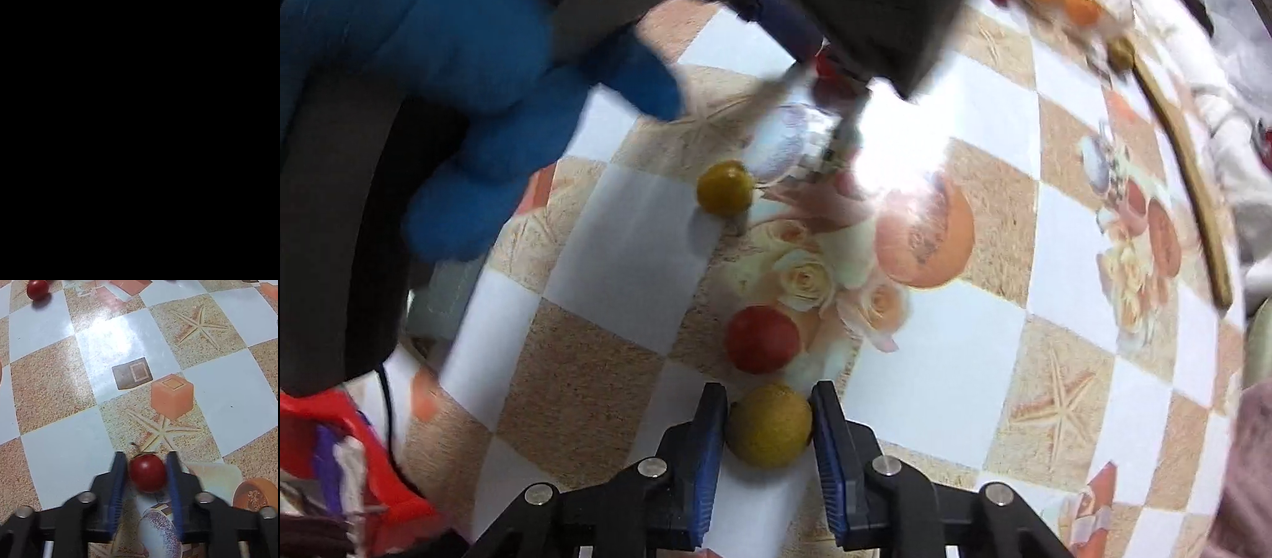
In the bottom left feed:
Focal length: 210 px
Is point (104, 305) or the red cherry tomato at (148, 473) the nearer one? Answer in JSON.
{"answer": "red cherry tomato at (148, 473)"}

Camera-to-point (254, 452) range, in cm? Answer in JSON.
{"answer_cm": 12.8}

please estimate depth for point (176, 286)
Give it in cm. Answer in JSON.
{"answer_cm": 16.4}

Taking depth into account, what's the distance between the red cherry tomato at (148, 473) and point (106, 428), in cm? Answer in JSON.
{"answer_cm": 4.2}

